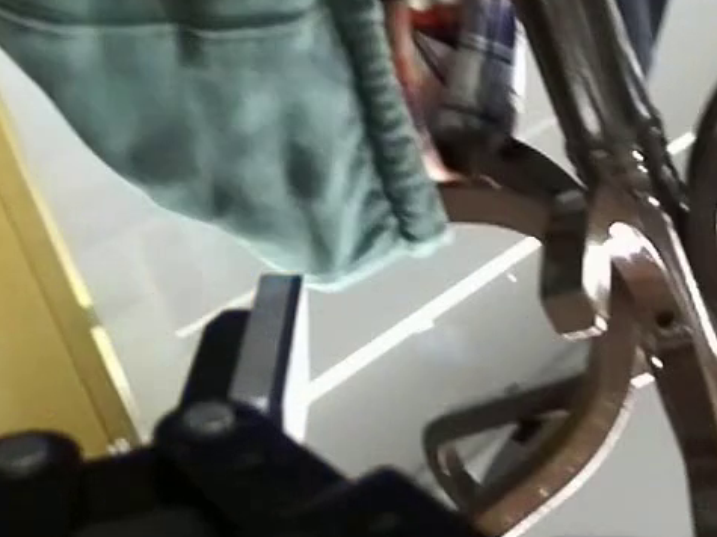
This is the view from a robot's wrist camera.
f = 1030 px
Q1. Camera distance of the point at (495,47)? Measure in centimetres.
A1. approximately 54.0 cm

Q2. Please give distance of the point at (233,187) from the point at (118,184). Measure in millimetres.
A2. approximately 2192 mm

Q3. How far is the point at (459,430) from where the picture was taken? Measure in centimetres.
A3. approximately 64.8 cm

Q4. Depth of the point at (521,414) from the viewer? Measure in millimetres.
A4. approximately 590 mm

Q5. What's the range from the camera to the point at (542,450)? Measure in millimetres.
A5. approximately 480 mm

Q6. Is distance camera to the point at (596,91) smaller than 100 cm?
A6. yes

